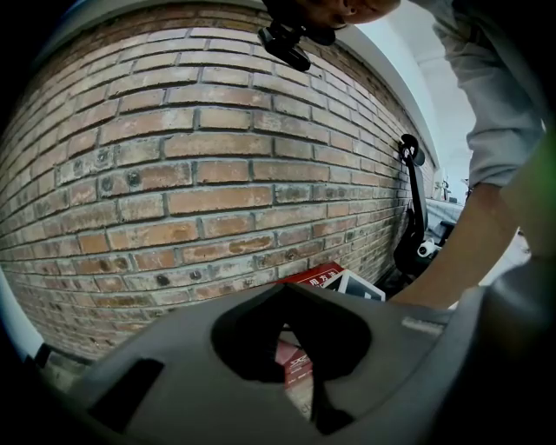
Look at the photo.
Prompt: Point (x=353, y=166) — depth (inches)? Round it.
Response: Close to 17 inches.

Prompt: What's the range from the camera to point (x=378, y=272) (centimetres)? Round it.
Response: Estimated at 82 centimetres.

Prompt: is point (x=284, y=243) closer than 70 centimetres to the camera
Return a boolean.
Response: True

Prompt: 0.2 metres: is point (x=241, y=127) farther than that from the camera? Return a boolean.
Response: True

